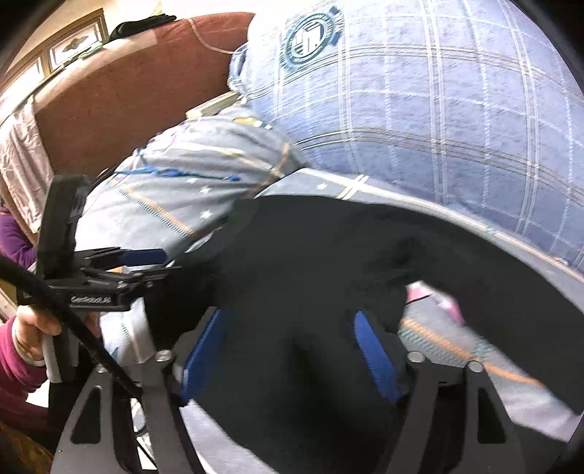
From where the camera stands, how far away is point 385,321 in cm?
16.0

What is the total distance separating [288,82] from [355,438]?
21.25 inches

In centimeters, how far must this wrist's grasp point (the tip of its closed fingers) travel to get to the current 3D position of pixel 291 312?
6.5

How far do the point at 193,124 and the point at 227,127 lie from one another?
107 millimetres

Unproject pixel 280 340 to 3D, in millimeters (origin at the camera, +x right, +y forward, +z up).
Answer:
(-8, 177, -75)

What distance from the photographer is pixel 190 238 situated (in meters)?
0.32

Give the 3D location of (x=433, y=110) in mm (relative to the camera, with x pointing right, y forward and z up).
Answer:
(214, 233, 208)

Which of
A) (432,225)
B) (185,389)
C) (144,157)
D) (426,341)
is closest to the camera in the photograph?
(185,389)

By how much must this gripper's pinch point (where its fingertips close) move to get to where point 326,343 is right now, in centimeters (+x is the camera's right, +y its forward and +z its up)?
(2.7, 3.2, -3.5)

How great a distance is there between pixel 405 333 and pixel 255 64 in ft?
1.92

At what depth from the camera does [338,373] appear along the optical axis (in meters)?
0.14

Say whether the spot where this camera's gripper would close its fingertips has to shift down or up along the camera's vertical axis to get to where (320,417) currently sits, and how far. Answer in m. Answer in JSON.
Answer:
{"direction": "down", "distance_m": 0.080}

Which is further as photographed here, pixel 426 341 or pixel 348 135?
pixel 348 135

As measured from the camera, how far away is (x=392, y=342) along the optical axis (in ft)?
0.26

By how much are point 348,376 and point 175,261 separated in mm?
269

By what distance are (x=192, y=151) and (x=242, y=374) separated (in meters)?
0.39

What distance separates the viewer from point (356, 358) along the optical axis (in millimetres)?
145

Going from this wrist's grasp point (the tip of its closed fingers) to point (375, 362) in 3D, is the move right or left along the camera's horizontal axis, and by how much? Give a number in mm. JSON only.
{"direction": "right", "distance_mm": 35}

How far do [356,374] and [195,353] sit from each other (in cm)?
11.4

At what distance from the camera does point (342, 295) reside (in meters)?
0.19

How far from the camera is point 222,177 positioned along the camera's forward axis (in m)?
0.37

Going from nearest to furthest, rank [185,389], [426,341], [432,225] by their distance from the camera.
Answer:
1. [185,389]
2. [426,341]
3. [432,225]

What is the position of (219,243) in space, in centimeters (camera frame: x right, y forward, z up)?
(-9.5, 29.4, 1.0)

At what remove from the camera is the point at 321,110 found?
0.36m

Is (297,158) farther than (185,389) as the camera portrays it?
Yes

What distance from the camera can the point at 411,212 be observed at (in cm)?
22.8
